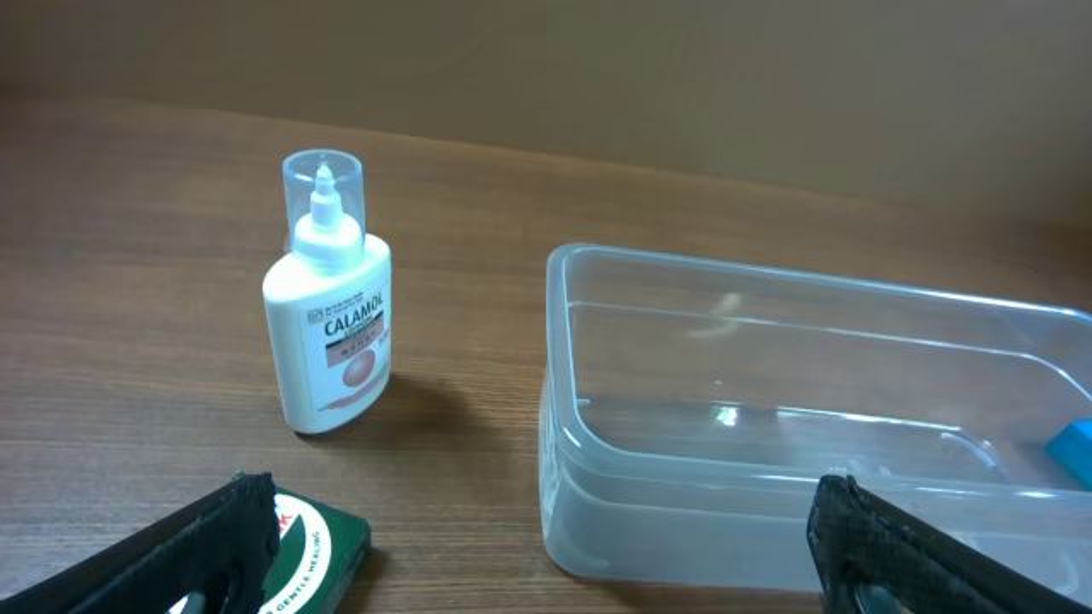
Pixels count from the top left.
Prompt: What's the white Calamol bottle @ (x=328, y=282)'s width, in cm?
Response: 6

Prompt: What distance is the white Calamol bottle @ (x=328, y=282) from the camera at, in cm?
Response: 23

